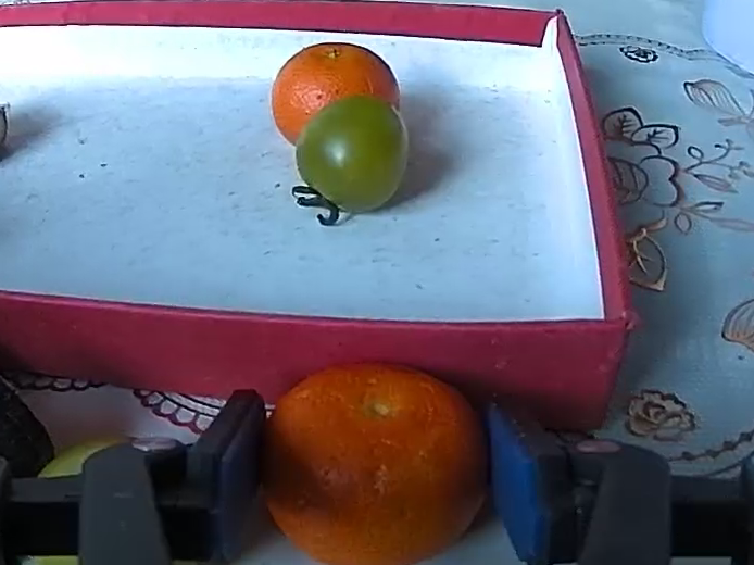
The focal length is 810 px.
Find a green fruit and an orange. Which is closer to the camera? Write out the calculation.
Green fruit: pixel (352, 149), depth ≈ 23.8 cm
Orange: pixel (376, 457), depth ≈ 12.4 cm
Compare the depths: 12.4 < 23.8
Closer: orange
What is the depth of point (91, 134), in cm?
30.6
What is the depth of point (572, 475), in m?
0.097
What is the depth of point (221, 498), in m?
0.098
